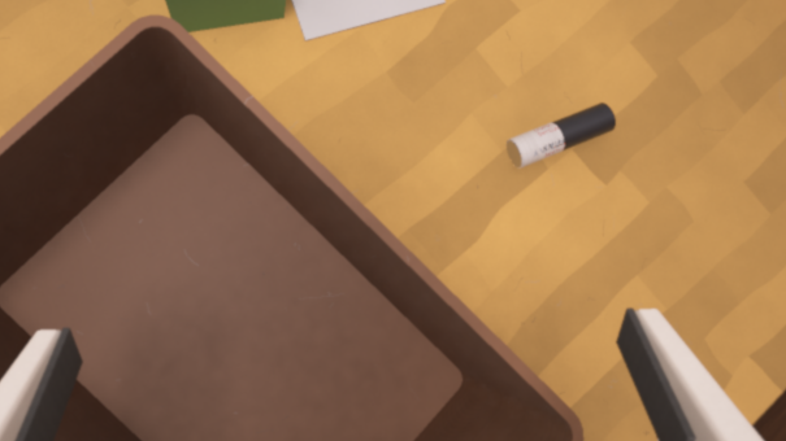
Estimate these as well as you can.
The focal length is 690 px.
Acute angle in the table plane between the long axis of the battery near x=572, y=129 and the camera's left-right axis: 23 deg
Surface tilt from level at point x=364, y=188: 0 deg
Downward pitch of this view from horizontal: 78 deg
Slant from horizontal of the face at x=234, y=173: 0 deg
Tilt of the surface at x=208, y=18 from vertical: 0 deg
